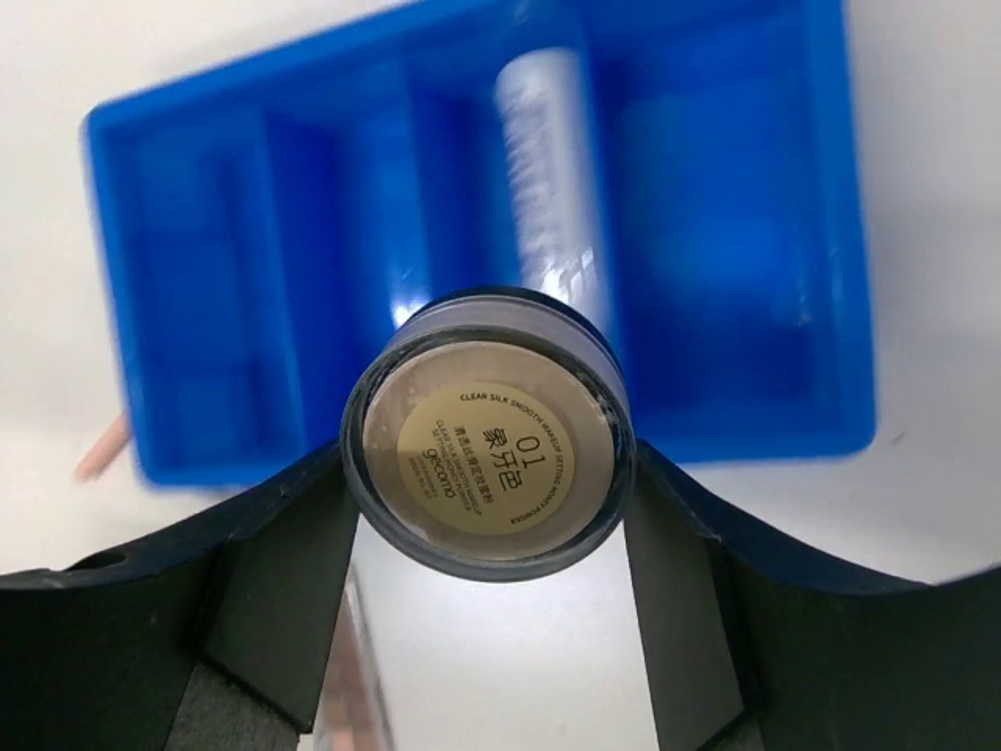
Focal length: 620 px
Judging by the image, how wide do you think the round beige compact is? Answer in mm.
58

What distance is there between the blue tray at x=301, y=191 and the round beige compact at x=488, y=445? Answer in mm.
257

